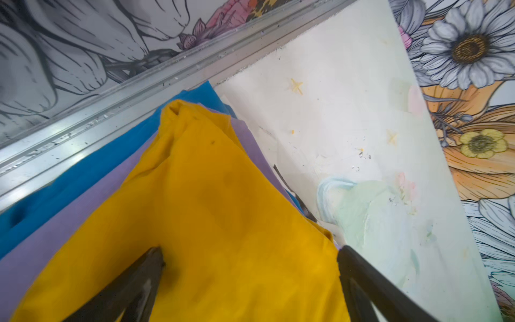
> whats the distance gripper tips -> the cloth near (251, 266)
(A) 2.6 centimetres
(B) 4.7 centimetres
A
